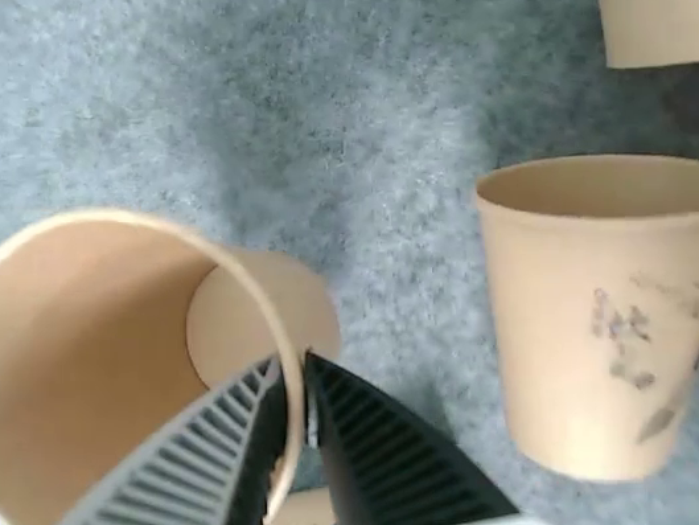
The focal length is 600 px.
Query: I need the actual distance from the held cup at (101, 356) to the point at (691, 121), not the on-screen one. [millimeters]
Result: Approximately 190 mm
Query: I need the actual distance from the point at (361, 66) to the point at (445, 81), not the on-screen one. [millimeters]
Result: Approximately 27 mm
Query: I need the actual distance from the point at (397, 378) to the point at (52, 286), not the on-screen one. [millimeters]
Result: Approximately 121 mm
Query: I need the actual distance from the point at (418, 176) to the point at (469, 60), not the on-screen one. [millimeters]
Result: Approximately 38 mm
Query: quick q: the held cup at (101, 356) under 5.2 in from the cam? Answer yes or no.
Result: No
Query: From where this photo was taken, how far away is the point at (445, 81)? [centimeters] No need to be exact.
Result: Approximately 19 cm
